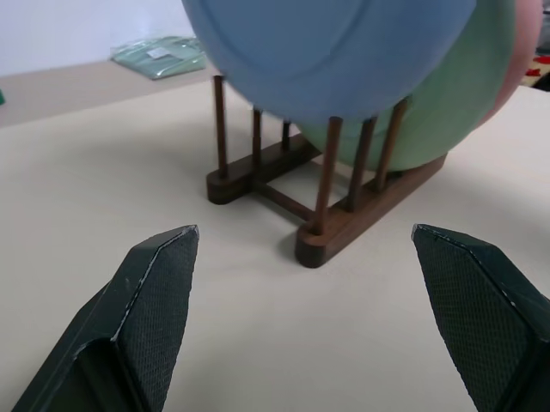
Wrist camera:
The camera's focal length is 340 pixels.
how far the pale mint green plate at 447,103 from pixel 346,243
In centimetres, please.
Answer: It comes to 11 centimetres.
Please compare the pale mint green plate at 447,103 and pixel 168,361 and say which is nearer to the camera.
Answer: Pixel 168,361 is the nearer one.
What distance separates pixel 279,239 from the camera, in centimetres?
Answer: Estimated at 25 centimetres.
